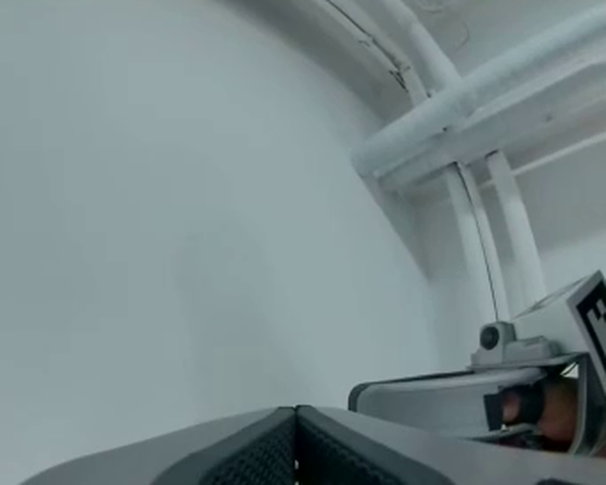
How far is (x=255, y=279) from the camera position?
669mm

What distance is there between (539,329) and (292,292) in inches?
24.59

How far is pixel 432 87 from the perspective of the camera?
4.255 ft

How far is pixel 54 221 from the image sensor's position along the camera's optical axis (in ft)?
1.361

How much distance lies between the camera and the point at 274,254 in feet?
2.418

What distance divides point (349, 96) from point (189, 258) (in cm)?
132.1

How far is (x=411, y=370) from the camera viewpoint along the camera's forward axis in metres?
0.979

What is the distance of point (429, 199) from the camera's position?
1.454 m

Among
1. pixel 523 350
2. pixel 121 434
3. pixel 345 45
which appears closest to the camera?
pixel 523 350

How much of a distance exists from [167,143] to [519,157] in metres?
1.471

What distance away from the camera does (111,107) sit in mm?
568

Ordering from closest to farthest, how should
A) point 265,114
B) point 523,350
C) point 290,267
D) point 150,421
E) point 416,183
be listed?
point 523,350
point 150,421
point 290,267
point 265,114
point 416,183

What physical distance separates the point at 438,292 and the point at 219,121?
4.076 feet

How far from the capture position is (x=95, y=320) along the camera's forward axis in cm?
40.7

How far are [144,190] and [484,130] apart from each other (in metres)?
1.198

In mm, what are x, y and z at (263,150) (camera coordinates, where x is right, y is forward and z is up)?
(-124, 859, 301)

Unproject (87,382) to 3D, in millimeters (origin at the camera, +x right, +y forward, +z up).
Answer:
(-387, 357, -236)

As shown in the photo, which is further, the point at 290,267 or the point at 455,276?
the point at 455,276

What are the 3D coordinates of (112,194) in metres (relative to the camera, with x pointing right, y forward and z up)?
(-0.406, 0.511, 0.115)

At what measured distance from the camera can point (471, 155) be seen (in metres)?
1.048

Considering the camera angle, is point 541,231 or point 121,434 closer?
point 121,434

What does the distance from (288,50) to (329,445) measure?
1.551 meters

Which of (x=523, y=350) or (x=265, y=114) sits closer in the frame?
(x=523, y=350)
